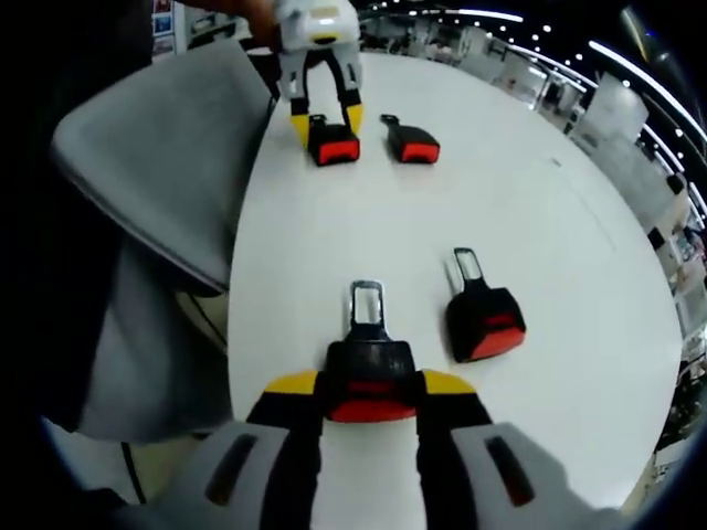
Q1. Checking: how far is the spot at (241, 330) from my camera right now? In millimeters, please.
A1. 142 millimeters

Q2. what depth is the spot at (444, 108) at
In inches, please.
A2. 16.1 inches

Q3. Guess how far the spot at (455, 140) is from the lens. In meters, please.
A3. 0.312 meters

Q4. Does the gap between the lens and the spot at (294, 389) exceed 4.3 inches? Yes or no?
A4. no

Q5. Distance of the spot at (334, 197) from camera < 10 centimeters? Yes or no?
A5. no

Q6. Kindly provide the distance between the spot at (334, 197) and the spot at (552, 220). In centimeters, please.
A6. 29.3 centimeters

